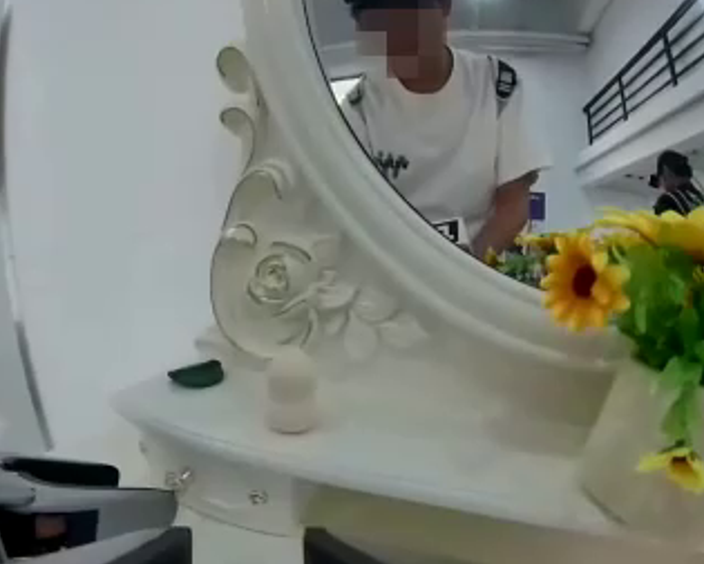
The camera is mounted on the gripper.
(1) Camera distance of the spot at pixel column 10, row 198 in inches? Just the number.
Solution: 26.0
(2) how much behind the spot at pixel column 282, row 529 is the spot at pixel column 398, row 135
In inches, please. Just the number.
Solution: 3.4
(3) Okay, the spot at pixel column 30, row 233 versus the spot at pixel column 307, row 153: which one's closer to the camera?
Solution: spot at pixel column 307, row 153
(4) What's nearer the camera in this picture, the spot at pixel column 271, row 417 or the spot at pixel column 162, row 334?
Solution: spot at pixel column 271, row 417
